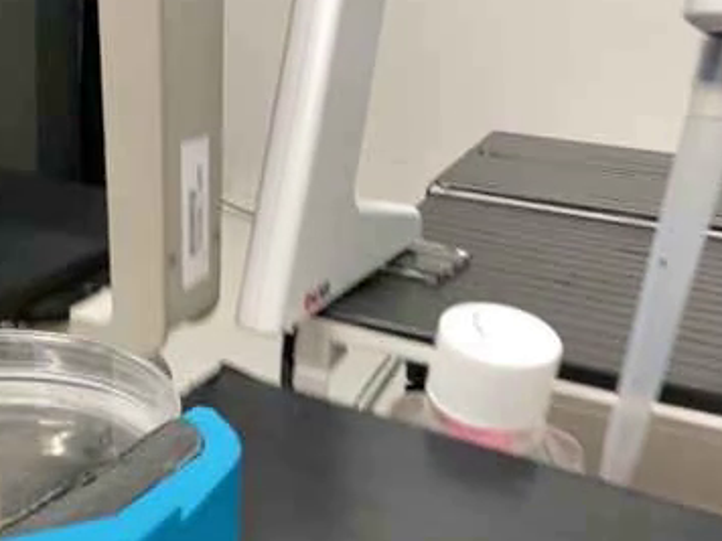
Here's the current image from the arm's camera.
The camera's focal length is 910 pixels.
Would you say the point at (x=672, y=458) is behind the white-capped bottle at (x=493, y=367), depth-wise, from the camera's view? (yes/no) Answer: Yes.
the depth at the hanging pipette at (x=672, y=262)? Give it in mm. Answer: 293mm.
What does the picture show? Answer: It shows a slightly blurry close view of a lab-like workspace with a capped bottle, a clear dish, a pipette and some equipment.
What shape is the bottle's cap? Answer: A short cylinder
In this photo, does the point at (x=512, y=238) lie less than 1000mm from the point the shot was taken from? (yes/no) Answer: Yes.
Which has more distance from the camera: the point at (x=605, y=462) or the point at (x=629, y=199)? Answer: The point at (x=629, y=199).
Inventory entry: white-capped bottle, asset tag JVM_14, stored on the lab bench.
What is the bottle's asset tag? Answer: The bottle's asset tag is JVM_14.
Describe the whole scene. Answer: Lab-style equipment stands against a pale wall, including a white slanted stand and a dark ribbed surface. A white-capped bottle sits behind a dark surface, with a translucent tube-like pipette on the right. A clear round dish and a bright blue piece with a dark grey pad are at the lower left.
